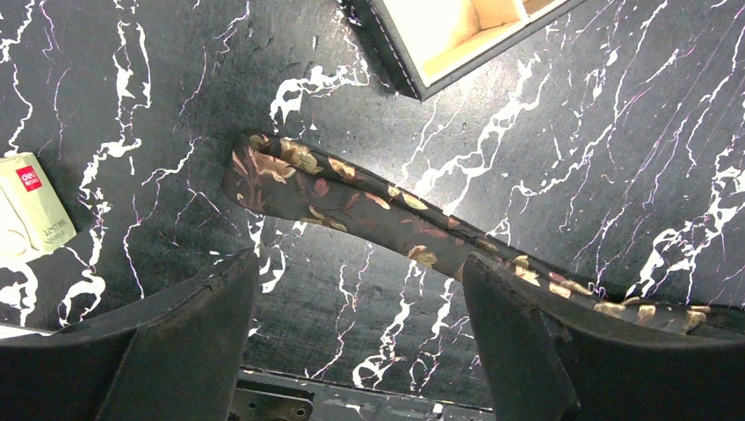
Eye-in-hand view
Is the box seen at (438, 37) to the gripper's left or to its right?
Right
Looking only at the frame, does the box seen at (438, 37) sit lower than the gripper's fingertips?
No
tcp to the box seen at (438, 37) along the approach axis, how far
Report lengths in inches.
5.6 inches
